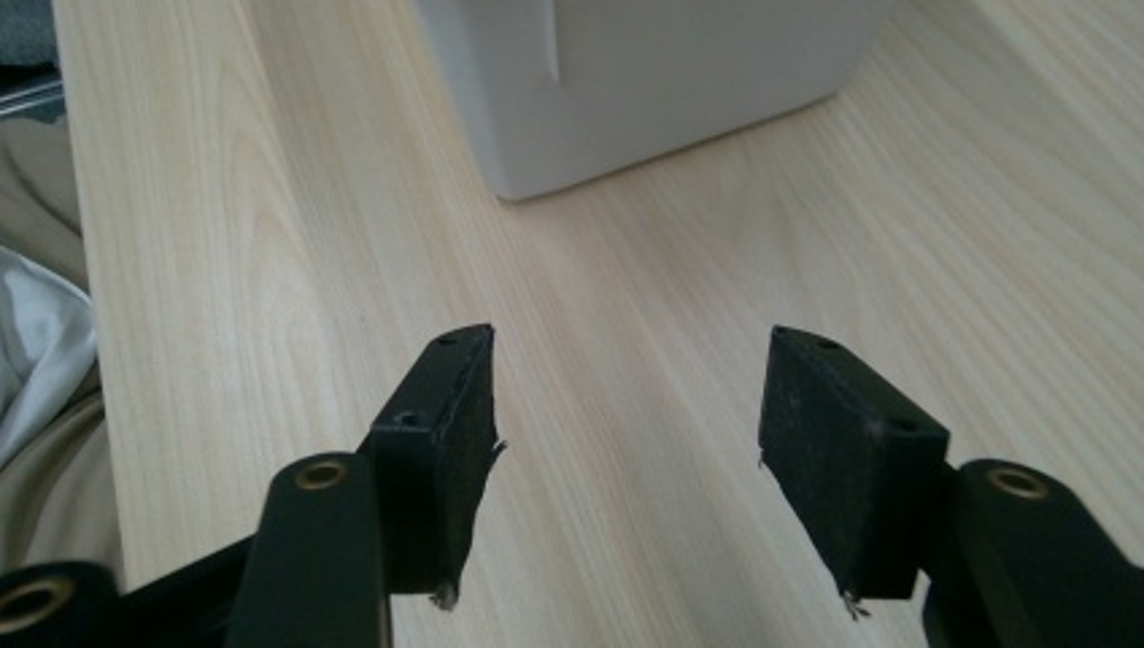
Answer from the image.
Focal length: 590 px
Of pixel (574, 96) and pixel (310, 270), pixel (574, 96) is higher.
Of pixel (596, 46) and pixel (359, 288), pixel (359, 288) is lower.
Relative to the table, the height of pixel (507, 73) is 0.069 m.
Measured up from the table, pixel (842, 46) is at 0.031 m.
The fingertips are 0.091 m off the table.
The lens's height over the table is 0.199 m.
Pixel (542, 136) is 0.039 m above the table.
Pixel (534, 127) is 0.044 m above the table.
